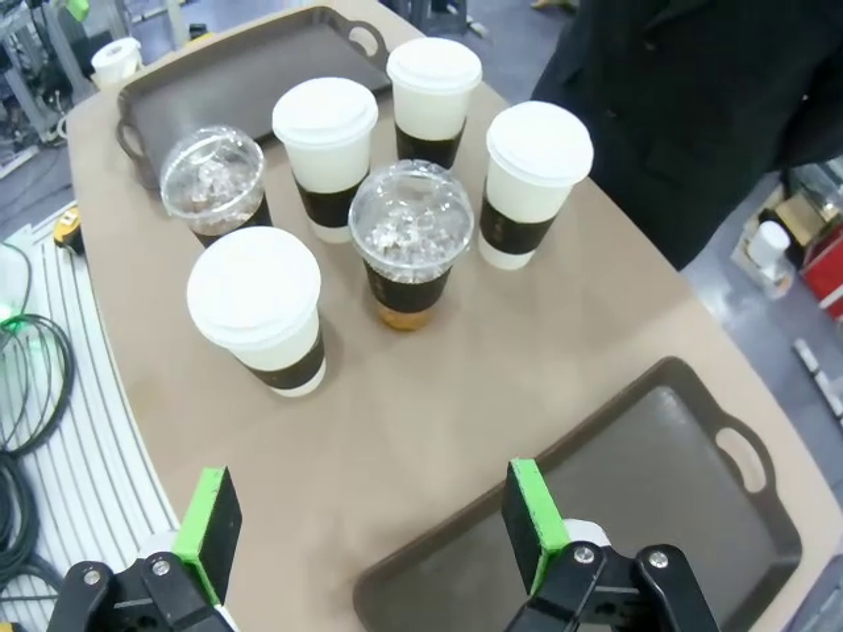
Q1. Compare the depth of the tray located at [642, 470] and the white paper cup located at [256, 282]. Which is farther?
A1. the tray

Q2. Can you tell whether the iced cup located at [411, 217] is broader than 0.04 m? Yes or no?
A2. yes

Q3. I'd like the distance from the camera to the iced cup located at [411, 217]. No need to be exact.
A3. 0.32 m

Q4. How far apart are the tray located at [642, 470] and the white paper cup located at [256, 282] in real space, point to point? No need to be exact.
A4. 0.38 m

